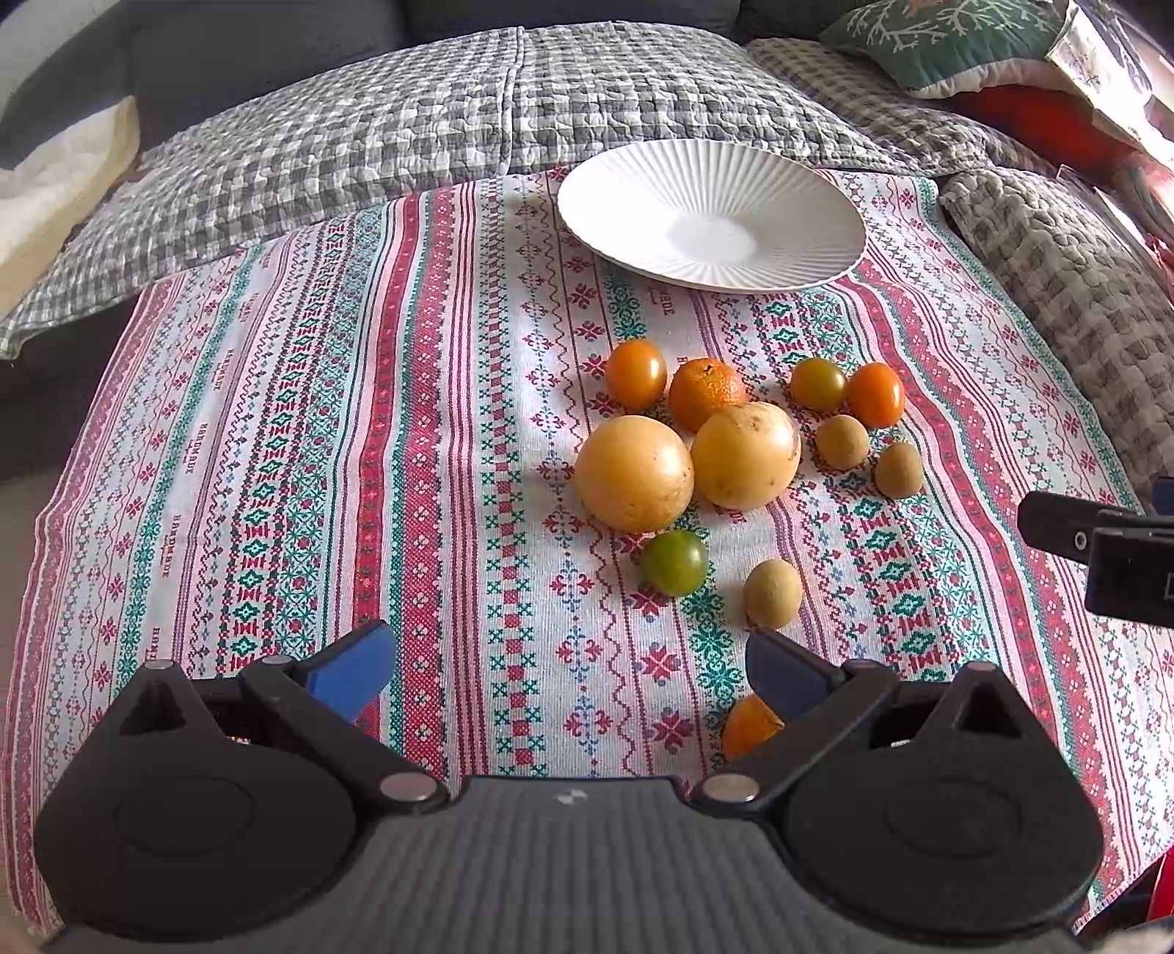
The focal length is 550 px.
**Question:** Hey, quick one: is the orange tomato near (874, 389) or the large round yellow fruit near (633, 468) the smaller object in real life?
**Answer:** the orange tomato

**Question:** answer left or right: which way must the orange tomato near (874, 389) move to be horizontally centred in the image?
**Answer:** left

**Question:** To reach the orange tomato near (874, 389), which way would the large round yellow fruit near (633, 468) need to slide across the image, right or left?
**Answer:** right

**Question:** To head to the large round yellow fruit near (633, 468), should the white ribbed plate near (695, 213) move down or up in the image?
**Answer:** down

